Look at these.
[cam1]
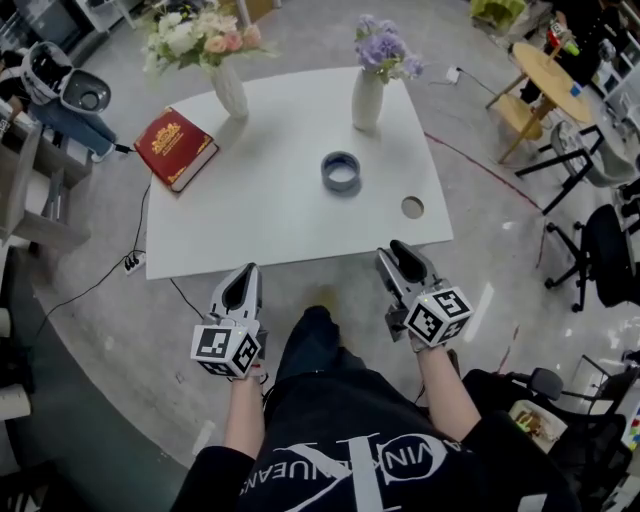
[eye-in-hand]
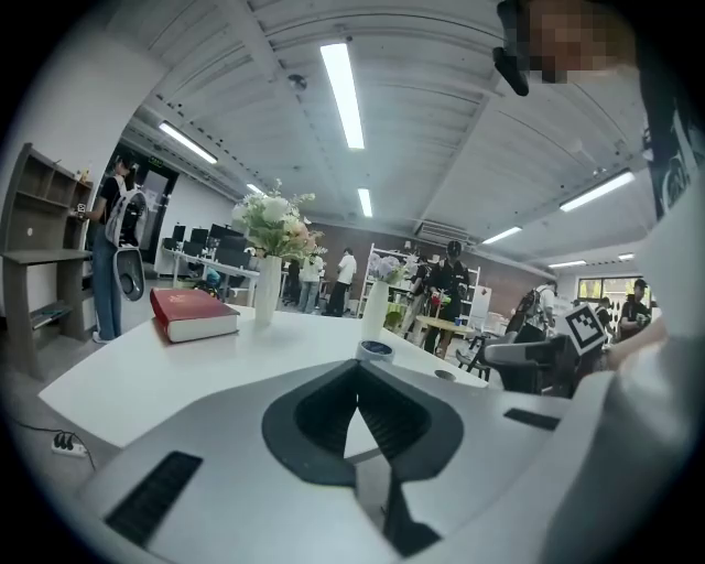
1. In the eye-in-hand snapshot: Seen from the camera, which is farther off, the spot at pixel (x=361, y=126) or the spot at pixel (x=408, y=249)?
The spot at pixel (x=408, y=249), it's more distant.
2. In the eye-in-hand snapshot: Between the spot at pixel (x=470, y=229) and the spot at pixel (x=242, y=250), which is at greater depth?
The spot at pixel (x=470, y=229) is further away.
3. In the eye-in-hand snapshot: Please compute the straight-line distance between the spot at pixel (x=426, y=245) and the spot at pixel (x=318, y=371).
I'd say 4.96m.
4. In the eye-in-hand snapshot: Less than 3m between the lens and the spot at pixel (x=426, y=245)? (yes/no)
no
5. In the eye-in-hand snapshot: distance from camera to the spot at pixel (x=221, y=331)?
Close to 0.32m.
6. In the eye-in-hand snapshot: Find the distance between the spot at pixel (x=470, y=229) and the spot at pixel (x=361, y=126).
Approximately 3.86m.
